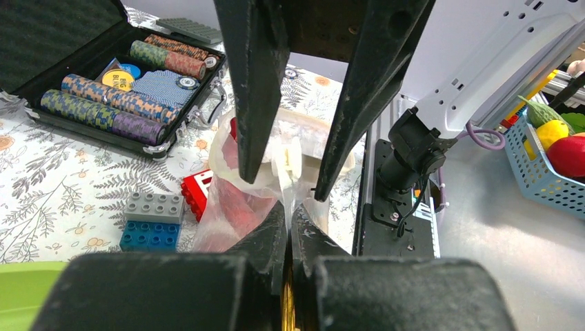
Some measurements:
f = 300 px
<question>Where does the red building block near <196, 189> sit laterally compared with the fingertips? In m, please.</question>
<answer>left 0.129 m</answer>
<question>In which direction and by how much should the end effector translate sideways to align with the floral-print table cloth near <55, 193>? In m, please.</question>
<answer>left 0.311 m</answer>
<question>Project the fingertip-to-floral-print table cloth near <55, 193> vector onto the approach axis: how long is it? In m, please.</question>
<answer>approx. 0.140 m</answer>
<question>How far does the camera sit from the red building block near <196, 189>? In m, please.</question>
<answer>approx. 0.401 m</answer>
